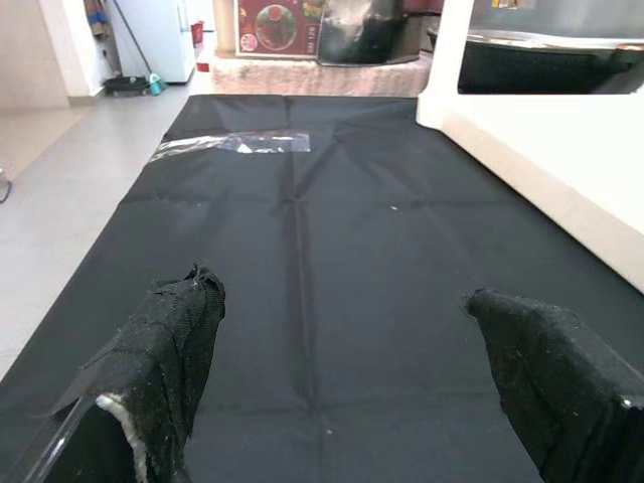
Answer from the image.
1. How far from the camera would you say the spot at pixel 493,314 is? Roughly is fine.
The camera sees the spot at pixel 493,314 at a depth of 9 centimetres.
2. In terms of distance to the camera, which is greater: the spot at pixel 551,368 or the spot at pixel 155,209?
Of the spot at pixel 551,368 and the spot at pixel 155,209, the one sitting further away is the spot at pixel 155,209.
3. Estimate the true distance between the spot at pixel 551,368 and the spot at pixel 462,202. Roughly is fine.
Measured point to point, the spot at pixel 551,368 and the spot at pixel 462,202 are 32 centimetres apart.
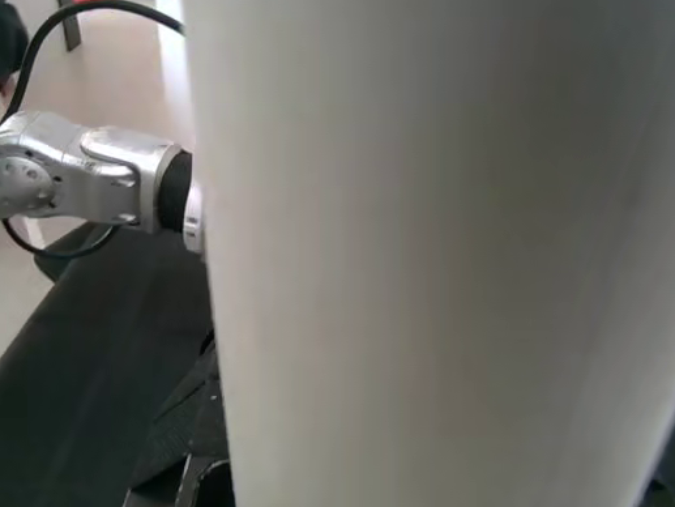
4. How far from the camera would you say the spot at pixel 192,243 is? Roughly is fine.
The camera sees the spot at pixel 192,243 at a depth of 31 centimetres.
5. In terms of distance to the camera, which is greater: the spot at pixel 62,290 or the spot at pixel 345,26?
Of the spot at pixel 62,290 and the spot at pixel 345,26, the one sitting further away is the spot at pixel 62,290.
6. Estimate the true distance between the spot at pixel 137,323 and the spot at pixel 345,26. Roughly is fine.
Measured point to point, the spot at pixel 137,323 and the spot at pixel 345,26 are 41 centimetres apart.
